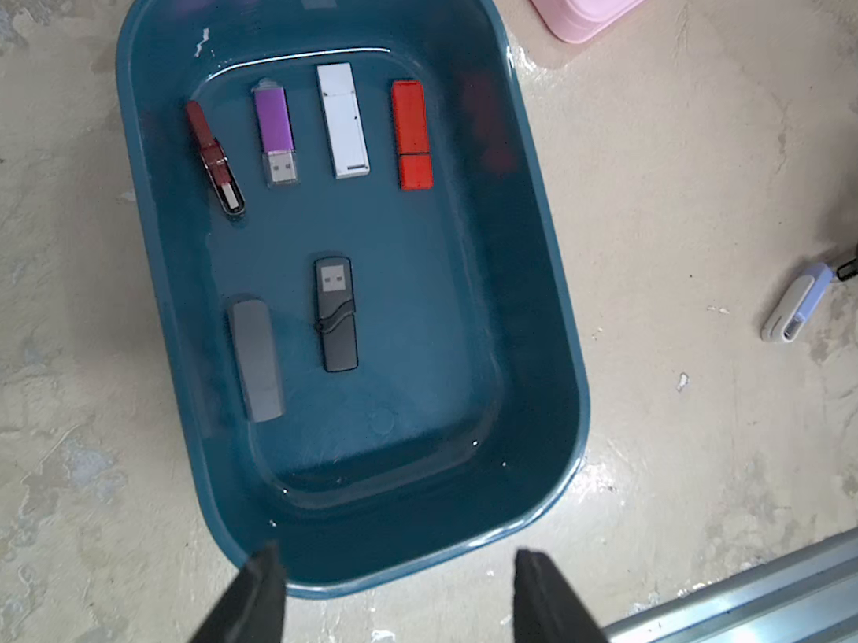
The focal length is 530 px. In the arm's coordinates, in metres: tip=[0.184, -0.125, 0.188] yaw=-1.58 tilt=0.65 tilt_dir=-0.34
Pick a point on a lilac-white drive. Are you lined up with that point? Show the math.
Lilac-white drive: at (798, 304)
Spot straight below the gripper: (326, 440)
Error right in the picture ≈ 0.288 m
Error up in the picture ≈ 0.067 m
Picture right, in the arm's axes = (cos(yaw), sin(yaw)) = (cos(-1.58), sin(-1.58)) = (-0.009, -1.000)
Picture up, in the arm's axes = (-sin(yaw), cos(yaw)) = (1.000, -0.009)
Move = error right * picture right + error up * picture up = 0.288 * (-0.009, -1.000) + 0.067 * (1.000, -0.009) = (0.064, -0.289) m
New position = tip + move = (0.184, -0.125) + (0.064, -0.289) = (0.248, -0.414) m
Length of the move = sqrt(0.064^2 + (-0.289)^2) = 0.296 m
Lined up (within 0.02 m)? 0.296 >= 0.02, so no
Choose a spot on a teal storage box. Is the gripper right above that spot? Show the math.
Teal storage box: at (539, 312)
Spot straight below the gripper: (326, 440)
Error right in the picture ≈ 0.095 m
Error up in the picture ≈ 0.057 m
Picture right, in the arm's axes = (cos(yaw), sin(yaw)) = (cos(-1.58), sin(-1.58)) = (-0.009, -1.000)
Picture up, in the arm's axes = (-sin(yaw), cos(yaw)) = (1.000, -0.009)
Move = error right * picture right + error up * picture up = 0.095 * (-0.009, -1.000) + 0.057 * (1.000, -0.009) = (0.056, -0.096) m
New position = tip + move = (0.184, -0.125) + (0.056, -0.096) = (0.240, -0.221) m
Length of the move = sqrt(0.056^2 + (-0.096)^2) = 0.111 m
Lined up (within 0.02 m)? 0.111 >= 0.02, so no
